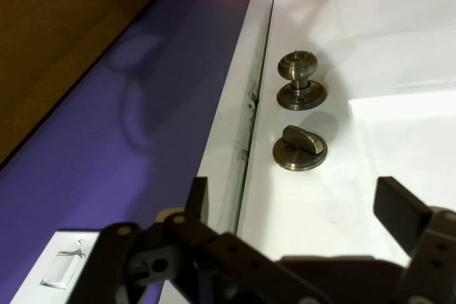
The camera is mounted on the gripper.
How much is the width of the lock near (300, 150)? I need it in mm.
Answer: 60 millimetres
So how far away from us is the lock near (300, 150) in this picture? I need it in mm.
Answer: 350 millimetres
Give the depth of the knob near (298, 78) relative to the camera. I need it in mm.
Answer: 399 millimetres
